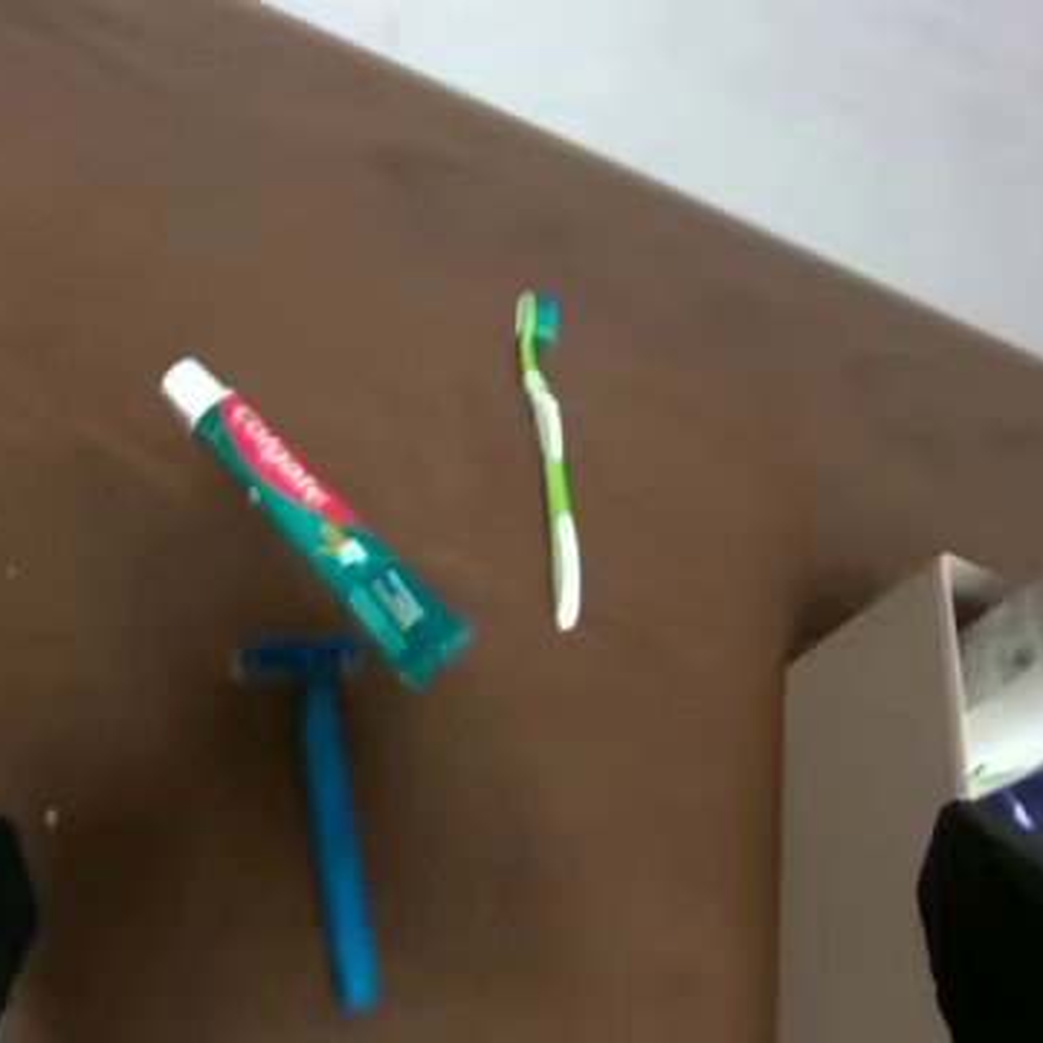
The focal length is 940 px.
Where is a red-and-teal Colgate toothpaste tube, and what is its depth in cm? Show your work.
Location: (418, 633)
Edges: (168, 374), (443, 664)
Apparent size = √((443 − 168)² + (664 − 374)²) = 400 px
Real size ≈ 14.7 cm
Depth = focal length × real size ÷ apparent size = 940 × 14.7 ÷ 400 = 34.5 cm
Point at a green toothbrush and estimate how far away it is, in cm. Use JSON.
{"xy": [534, 305], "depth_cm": 45.5}
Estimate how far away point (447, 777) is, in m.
0.313
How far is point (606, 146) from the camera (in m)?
0.575
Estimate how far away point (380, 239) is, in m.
0.461
